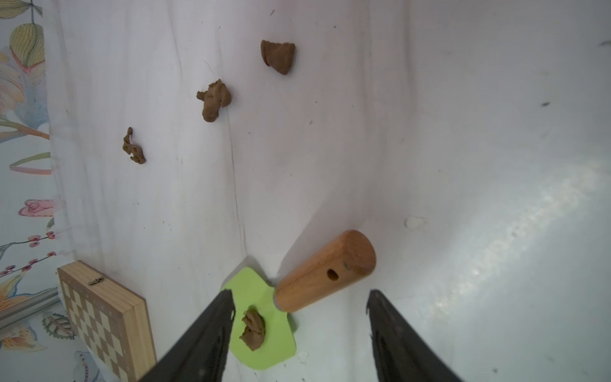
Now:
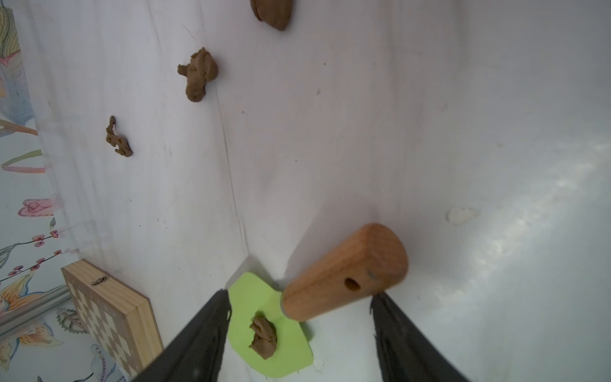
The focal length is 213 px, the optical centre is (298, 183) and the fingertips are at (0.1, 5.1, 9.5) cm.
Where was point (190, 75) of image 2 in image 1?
[206, 100]
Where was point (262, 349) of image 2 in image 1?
[251, 341]
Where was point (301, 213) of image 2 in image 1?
[294, 219]
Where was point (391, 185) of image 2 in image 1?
[364, 197]
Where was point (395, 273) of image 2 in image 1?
[364, 266]
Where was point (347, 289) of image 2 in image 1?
[329, 279]
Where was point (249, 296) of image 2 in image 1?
[245, 292]
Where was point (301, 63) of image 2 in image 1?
[298, 100]
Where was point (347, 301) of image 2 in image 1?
[329, 291]
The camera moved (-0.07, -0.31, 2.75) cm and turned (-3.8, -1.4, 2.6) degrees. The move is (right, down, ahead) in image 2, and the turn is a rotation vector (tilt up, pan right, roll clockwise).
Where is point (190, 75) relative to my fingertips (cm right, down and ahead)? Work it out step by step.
In image 1: (206, 100)
Lens distortion: small
Without the rotation = (206, 100) rotated by (3.8, 1.4, -2.6) degrees = (206, 89)
Parallax in x = 206 - 190 = 16 px
Pixels from centre = 206 - 298 = -92 px
Depth = (focal length × move right - pixels from centre × move ahead) / parallax = (213 × (-0.07) - (-92) × 2.75) / 16 = (-14.91 - (-253)) / 16 = 238.09 / 16 = 14.9 cm
Right of the camera ≈ -7.6 cm
Down from the camera ≈ -7.0 cm
From the fingertips = (right, down, depth) - fingertips = (-7.6, -7.0, 14.9) - (0.1, 5.1, 9.5) = (-7.7, -12.1, 5.4) cm
Between the fingers? no
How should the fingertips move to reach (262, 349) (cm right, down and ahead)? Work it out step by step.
In image 1: (251, 341)
Lens distortion: small
Without the rotation = (251, 341) rotated by (3.8, 1.4, -2.6) degrees = (265, 321)
Parallax in y = 321 - 349 = -28 px
Pixels from centre = 321 - 183 = 138 px
Depth = (focal length × move down - pixels from centre × move ahead) / parallax = (213 × (-0.31) - 138 × 2.75) / (-28) = (-66.03 - 379.5) / (-28) = -445.53 / (-28) = 15.9 cm
Right of the camera ≈ -2.7 cm
Down from the camera ≈ 11.6 cm
From the fingertips = (right, down, depth) - fingertips = (-2.7, 11.6, 15.9) - (0.1, 5.1, 9.5) = (-2.8, 6.5, 6.4) cm
Between the fingers? no
